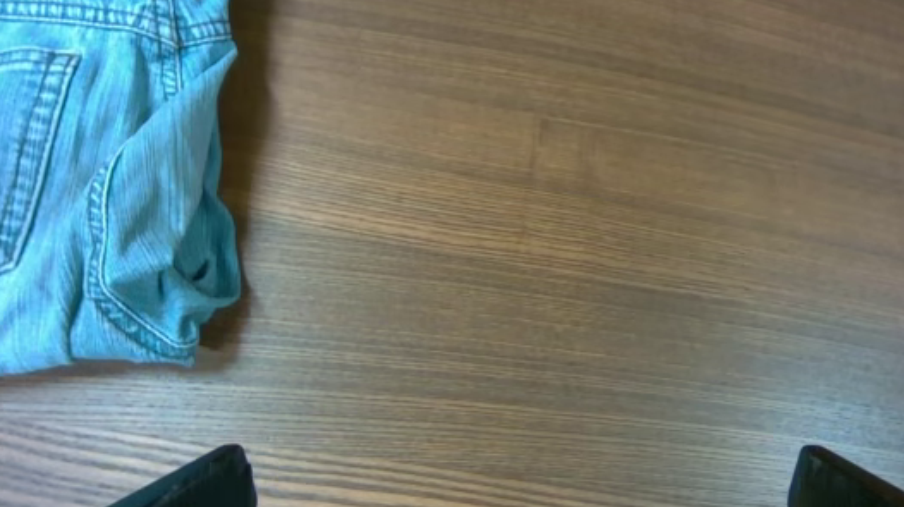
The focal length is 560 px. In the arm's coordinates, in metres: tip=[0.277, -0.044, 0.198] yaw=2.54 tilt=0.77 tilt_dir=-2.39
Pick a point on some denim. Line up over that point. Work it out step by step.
Denim: pixel (107, 267)
Spot straight below the gripper: (444, 455)
Error right in the picture ≈ -0.147 m
Error up in the picture ≈ 0.075 m
Picture right, in the arm's axes = (cos(yaw), sin(yaw)) = (cos(2.54), sin(2.54)) = (-0.824, 0.566)
Picture up, in the arm's axes = (-sin(yaw), cos(yaw)) = (-0.566, -0.824)
Move = error right × picture right + error up × picture up = -0.147 × (-0.824, 0.566) + 0.075 × (-0.566, -0.824) = (0.079, -0.145) m
Target = tip + move = (0.277, -0.044) + (0.079, -0.145) = (0.356, -0.189) m
Length of the move = √(0.079² + (-0.145)²) = 0.165 m
Lined up to begin with (within 0.02 m)? 0.165 ≥ 0.02, so no
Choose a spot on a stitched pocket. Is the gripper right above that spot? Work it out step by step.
Stitched pocket: pixel (23, 76)
Spot straight below the gripper: (444, 455)
Error right in the picture ≈ -0.201 m
Error up in the picture ≈ 0.163 m
Picture right, in the arm's axes = (cos(yaw), sin(yaw)) = (cos(2.54), sin(2.54)) = (-0.824, 0.566)
Picture up, in the arm's axes = (-sin(yaw), cos(yaw)) = (-0.566, -0.824)
Move = error right × picture right + error up × picture up = -0.201 × (-0.824, 0.566) + 0.163 × (-0.566, -0.824) = (0.073, -0.248) m
Target = tip + move = (0.277, -0.044) + (0.073, -0.248) = (0.350, -0.292) m
Length of the move = √(0.073² + (-0.248)²) = 0.259 m
Lined up (within 0.02 m)? 0.259 ≥ 0.02, so no
